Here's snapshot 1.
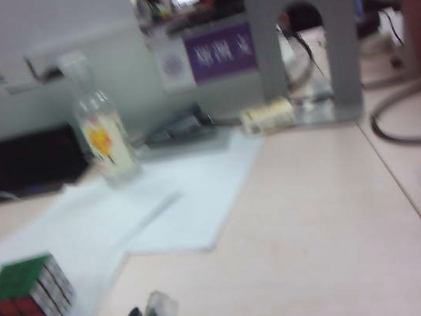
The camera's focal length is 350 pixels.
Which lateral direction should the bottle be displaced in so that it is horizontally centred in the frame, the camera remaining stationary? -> Right
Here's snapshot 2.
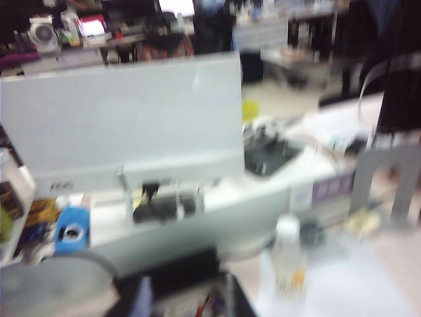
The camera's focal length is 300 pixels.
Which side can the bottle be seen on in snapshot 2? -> Right
